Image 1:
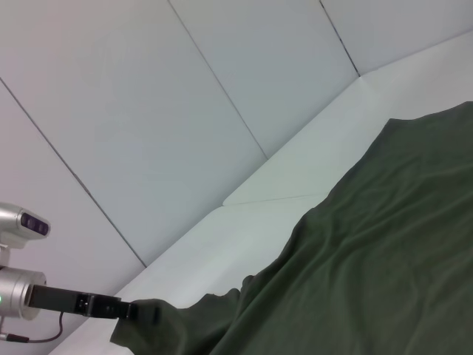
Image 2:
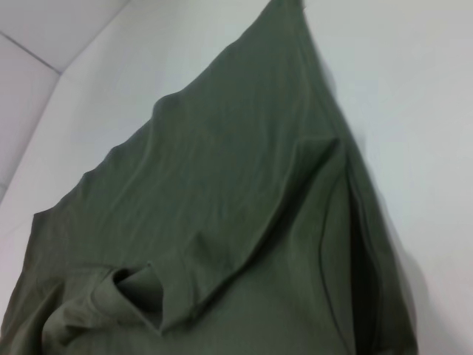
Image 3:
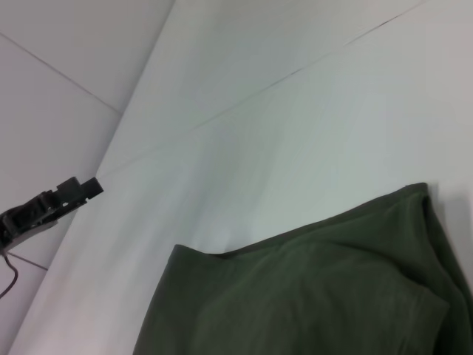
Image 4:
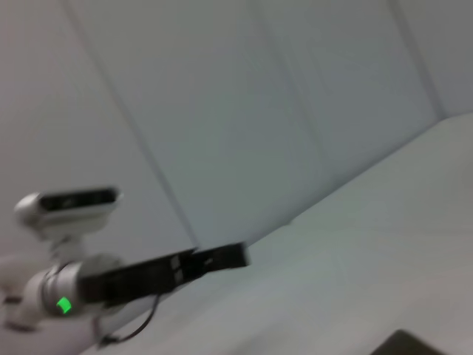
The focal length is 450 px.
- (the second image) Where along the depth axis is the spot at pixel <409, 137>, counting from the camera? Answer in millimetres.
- 260 millimetres
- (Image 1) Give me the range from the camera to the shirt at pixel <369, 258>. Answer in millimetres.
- 460 millimetres
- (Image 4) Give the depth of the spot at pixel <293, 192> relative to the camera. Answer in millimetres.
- 1034 millimetres
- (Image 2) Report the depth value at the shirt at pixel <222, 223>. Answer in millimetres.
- 346 millimetres
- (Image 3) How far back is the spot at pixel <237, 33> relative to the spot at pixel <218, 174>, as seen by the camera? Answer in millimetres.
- 198 millimetres
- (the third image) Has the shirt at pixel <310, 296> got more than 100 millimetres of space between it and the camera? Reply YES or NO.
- YES
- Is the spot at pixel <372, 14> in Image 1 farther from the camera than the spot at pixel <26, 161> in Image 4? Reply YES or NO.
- YES
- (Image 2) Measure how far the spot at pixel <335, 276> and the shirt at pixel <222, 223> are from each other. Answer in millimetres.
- 122 millimetres
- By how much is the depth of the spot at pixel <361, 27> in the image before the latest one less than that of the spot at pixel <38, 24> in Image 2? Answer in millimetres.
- 700 millimetres
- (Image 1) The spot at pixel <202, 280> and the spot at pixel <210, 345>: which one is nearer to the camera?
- The spot at pixel <210, 345>
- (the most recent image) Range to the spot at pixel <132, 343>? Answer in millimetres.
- 749 millimetres
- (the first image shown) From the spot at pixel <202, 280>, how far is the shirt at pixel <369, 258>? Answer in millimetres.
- 296 millimetres
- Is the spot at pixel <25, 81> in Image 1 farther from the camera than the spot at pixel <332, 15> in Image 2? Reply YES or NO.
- YES
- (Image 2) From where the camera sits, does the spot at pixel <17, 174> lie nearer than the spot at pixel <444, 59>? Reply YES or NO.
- NO
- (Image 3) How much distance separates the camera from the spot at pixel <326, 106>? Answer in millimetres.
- 438 millimetres
